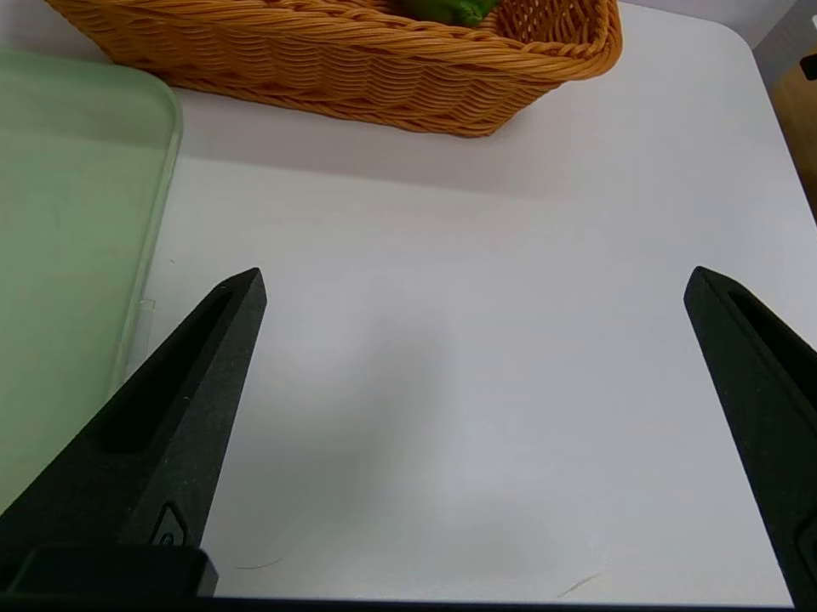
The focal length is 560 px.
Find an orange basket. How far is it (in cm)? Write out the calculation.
Location: (354, 69)
Opposite edges: (138, 68), (611, 68)
Size in pixels = 611 - 138 = 473 px
Actual size ≈ 24.5 cm
Distance = focal length · actual size / size in pixels = 560 · 24.5 / 473 = 29.0 cm
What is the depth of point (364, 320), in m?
0.27
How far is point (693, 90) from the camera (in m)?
0.41
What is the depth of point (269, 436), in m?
0.24
